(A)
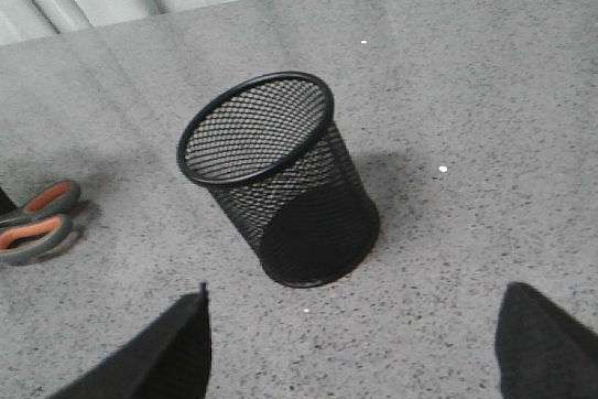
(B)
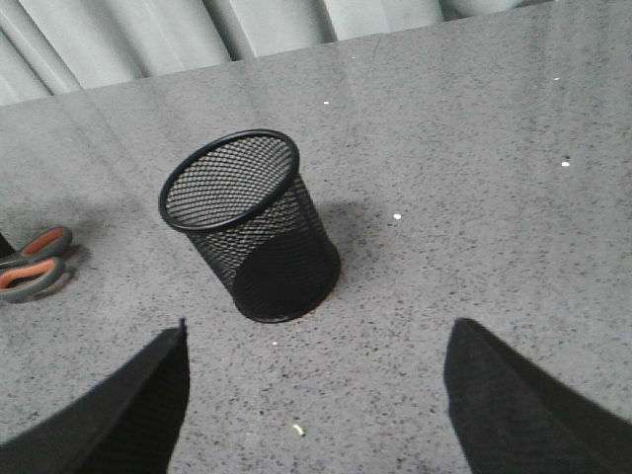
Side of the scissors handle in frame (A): left.
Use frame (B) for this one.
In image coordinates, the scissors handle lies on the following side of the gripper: left.
